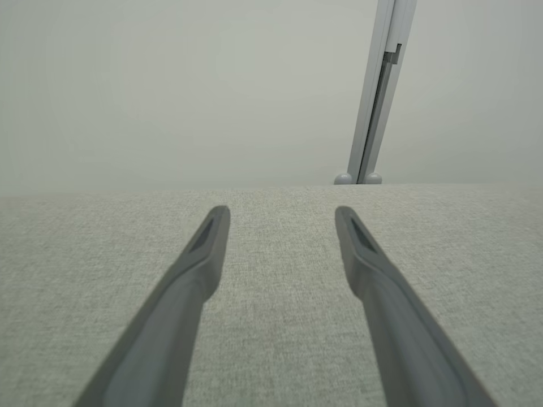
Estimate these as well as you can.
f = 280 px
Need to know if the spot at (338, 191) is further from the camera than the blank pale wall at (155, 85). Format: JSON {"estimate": false}
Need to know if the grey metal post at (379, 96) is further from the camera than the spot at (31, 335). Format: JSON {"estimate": true}
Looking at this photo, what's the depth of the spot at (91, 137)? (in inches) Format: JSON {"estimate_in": 20.7}
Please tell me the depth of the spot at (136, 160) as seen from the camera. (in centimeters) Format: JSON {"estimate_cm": 55.5}
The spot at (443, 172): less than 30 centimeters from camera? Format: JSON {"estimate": false}
